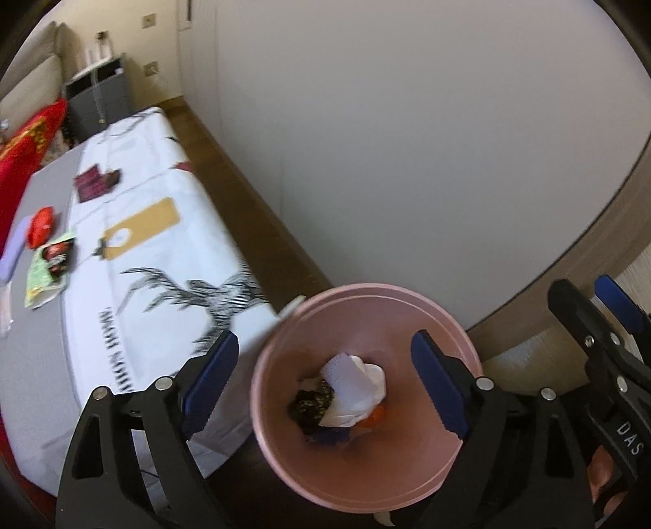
> Given the orange scrap located at (376, 416) and the white cabinet door located at (407, 142), return the one closer to the camera.
A) the white cabinet door
B) the orange scrap
A) the white cabinet door
> distance the crumpled white tissue located at (376, 374) and pixel (398, 359)
A) 110 mm
B) 30 mm
C) 58 mm
D) 16 mm
C) 58 mm
> Give me the depth of the pink bin located at (407, 325).
A) 166 mm
B) 307 mm
B) 307 mm
> Looking at this photo, is pixel (317, 462) farther from the camera than the crumpled white tissue located at (376, 374)?
A) No
B) Yes
A) No
> Tell me the distance between the camera and the white deer-print cloth located at (162, 265).
A) 217 mm
B) 410 mm
A) 217 mm
> Which is nearer to us in this shot, pixel (389, 214) or pixel (372, 58)?
A) pixel (389, 214)
B) pixel (372, 58)
B) pixel (372, 58)
